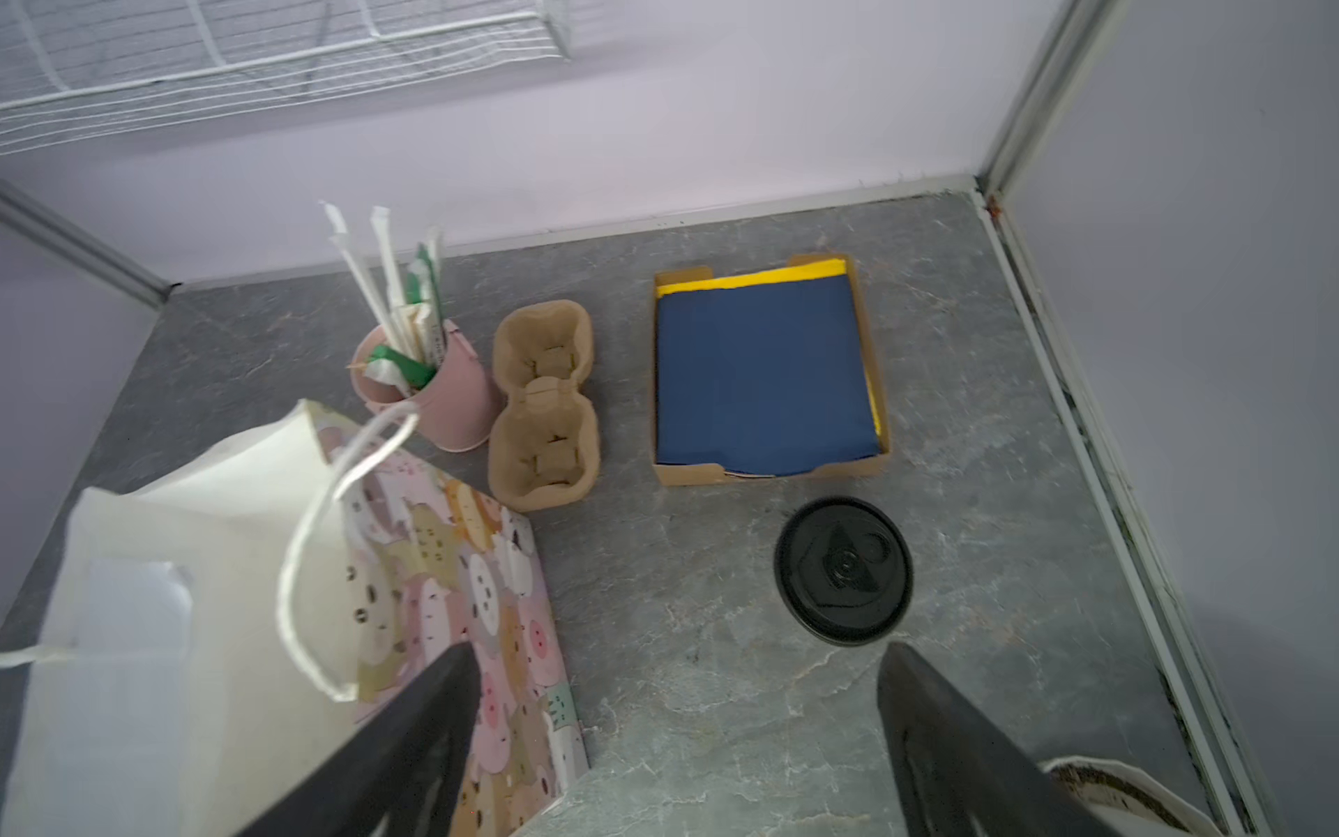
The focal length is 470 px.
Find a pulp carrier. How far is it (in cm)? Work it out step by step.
Pixel: (542, 413)
Edge pixels: (544, 302), (544, 509)
Span in the image = 509 − 302 = 207 px
Physical span ≈ 21.3 cm
Distance = focal length × physical span / span in the image = 470 × 21.3 / 207 = 48.4 cm
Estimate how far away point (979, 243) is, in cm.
53.4
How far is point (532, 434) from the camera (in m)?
0.473
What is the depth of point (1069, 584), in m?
0.388
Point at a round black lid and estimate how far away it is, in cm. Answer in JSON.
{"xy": [842, 570], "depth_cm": 30.0}
